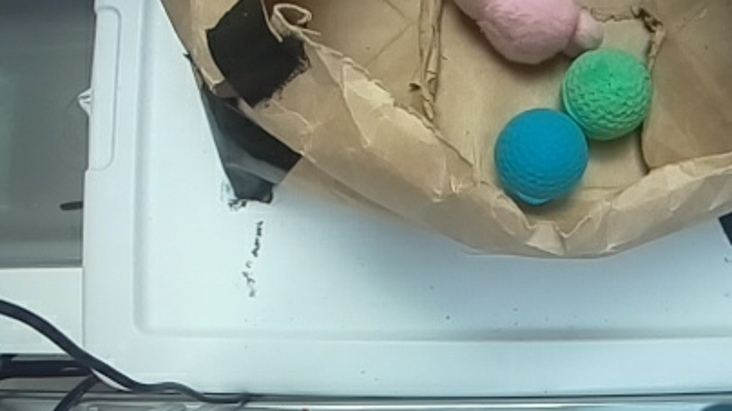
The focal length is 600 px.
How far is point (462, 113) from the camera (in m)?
0.287
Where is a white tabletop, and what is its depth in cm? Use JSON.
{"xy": [481, 283], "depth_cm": 28.2}
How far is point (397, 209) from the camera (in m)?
0.183
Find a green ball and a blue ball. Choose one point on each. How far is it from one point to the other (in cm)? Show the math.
Green ball: at (607, 96), depth ~ 25.2 cm
Blue ball: at (539, 158), depth ~ 25.4 cm
Offset across the image ~ 3.9 cm
Depth offset = 25.4 - 25.2 = 0.2 cm
Straight-line distance = sqrt(offset across the image**2 + depth offset**2) = sqrt(3.9**2 + 0.2**2) = 3.9 cm
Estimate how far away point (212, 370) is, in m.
0.283
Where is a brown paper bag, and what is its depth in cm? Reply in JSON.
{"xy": [428, 180], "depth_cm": 16.8}
